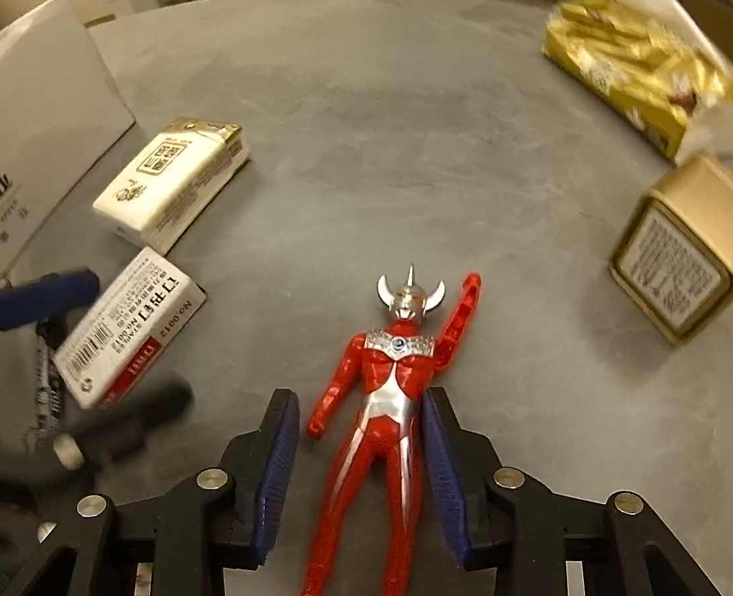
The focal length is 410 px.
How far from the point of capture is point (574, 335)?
0.441 ft

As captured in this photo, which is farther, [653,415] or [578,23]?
[578,23]

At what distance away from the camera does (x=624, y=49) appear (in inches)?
6.98

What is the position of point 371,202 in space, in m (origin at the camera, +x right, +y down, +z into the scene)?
(0.002, -0.042, 0.177)

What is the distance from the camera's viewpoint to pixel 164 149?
0.595 feet

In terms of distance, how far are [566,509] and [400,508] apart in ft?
0.160

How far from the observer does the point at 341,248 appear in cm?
16.6

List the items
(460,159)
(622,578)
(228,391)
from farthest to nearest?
(460,159) → (228,391) → (622,578)

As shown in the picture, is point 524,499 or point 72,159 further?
point 72,159

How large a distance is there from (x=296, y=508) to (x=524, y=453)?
74 millimetres

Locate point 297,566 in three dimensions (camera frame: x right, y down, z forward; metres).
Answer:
(-0.021, 0.083, 0.107)

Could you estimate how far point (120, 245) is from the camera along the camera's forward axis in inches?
7.36

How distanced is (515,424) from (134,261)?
0.163 meters

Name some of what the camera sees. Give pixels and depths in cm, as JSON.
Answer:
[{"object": "tissue pack", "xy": [174, 180], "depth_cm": 16.7}, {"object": "gold tin", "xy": [694, 253], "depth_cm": 10.1}, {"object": "grey table", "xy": [427, 107], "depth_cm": 21.1}, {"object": "gold tissue bag", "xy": [640, 67], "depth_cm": 17.3}]

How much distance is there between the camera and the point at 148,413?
11.3cm

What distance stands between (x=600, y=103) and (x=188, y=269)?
25.0 centimetres

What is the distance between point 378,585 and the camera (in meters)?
0.102

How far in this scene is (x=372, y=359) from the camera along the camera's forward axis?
0.123 meters
